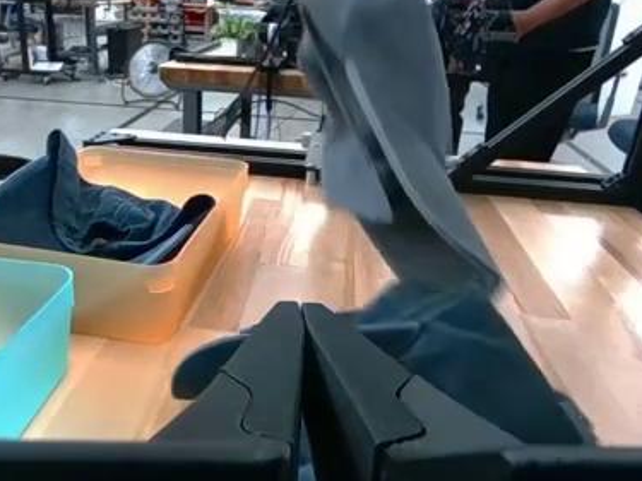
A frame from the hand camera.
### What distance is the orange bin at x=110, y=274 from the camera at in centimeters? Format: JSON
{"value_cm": 36.0}

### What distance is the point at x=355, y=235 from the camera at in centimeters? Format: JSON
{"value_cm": 59.7}

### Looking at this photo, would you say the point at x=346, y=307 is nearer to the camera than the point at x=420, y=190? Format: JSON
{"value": false}

